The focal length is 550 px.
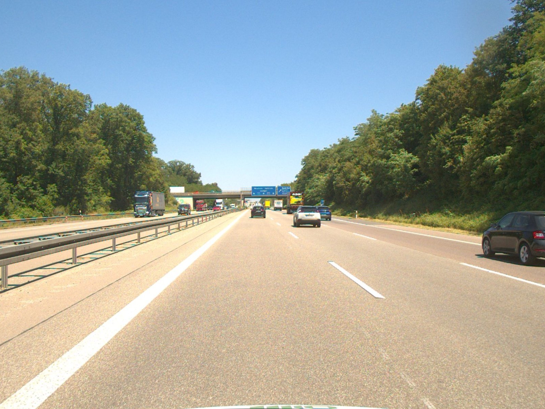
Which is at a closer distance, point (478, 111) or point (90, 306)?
point (90, 306)

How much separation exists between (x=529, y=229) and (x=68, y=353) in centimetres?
1365

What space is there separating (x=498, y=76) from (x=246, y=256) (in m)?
38.3

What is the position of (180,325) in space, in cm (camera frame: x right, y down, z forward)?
(-118, 147, 704)

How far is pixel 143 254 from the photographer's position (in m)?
16.9

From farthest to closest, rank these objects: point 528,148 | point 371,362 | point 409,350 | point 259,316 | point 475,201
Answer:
point 475,201 > point 528,148 > point 259,316 > point 409,350 > point 371,362

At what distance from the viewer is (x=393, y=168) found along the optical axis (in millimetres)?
67962

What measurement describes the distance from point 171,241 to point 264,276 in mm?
11276

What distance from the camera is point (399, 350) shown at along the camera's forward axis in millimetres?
5926

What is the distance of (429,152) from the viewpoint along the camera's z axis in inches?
2140

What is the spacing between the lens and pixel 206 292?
9714 millimetres

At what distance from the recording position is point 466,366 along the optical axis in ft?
17.6

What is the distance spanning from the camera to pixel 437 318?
772 centimetres

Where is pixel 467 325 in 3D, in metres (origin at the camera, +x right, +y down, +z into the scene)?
(2.57, 1.52, 7.31)

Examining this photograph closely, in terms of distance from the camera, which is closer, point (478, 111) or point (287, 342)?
point (287, 342)

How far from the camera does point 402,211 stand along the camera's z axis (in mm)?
60660

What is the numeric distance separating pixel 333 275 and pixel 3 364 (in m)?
8.18

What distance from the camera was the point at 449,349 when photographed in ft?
19.7

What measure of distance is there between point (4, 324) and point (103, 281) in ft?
12.5

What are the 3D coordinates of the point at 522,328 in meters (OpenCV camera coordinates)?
(3.23, 1.52, 7.17)

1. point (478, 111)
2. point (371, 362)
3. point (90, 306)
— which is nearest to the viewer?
point (371, 362)

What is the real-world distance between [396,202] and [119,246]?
173ft

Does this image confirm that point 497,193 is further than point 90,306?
Yes
